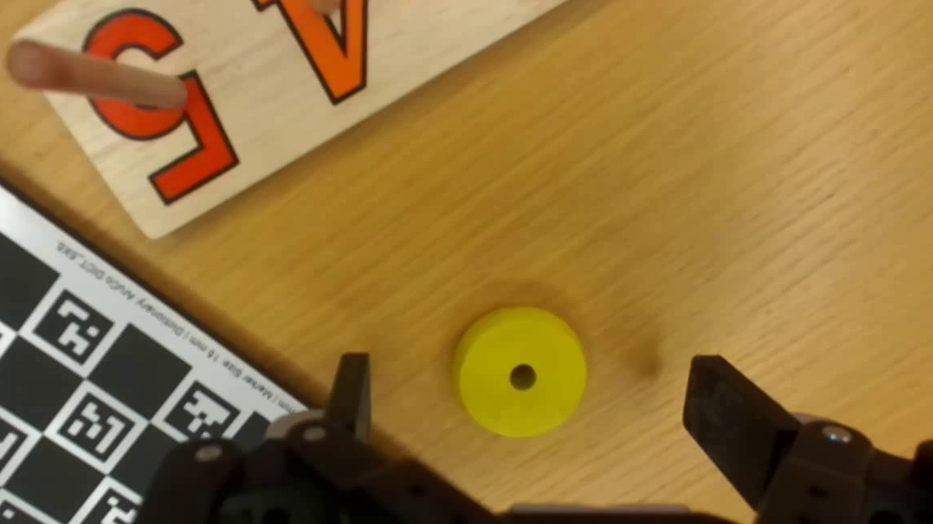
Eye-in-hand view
**Question:** If I poke the right side of the yellow disc, as seen in the image, does it move closer to the peg?
A) no
B) yes
**Answer:** B

**Question:** For a time-of-flight sensor at the lens, would the yellow disc or the peg return its echo earlier? Pick the yellow disc or the peg.
A) the peg
B) the yellow disc
**Answer:** A

**Question:** From which side should air be blown at the wooden number strip to move it toward the photo's middle, right or left?
A) left
B) right
**Answer:** A

**Question:** Which way would a fan aimed from the peg at the yellow disc push the air, left or right as seen by the camera?
A) left
B) right
**Answer:** B

**Question:** Starting at the camera, which would the arm touch after the shorter straight move, the yellow disc or the peg?
A) the yellow disc
B) the peg
**Answer:** B

**Question:** Is the pixel column number of the wooden number strip lower than that of the image's centre column?
A) no
B) yes
**Answer:** B

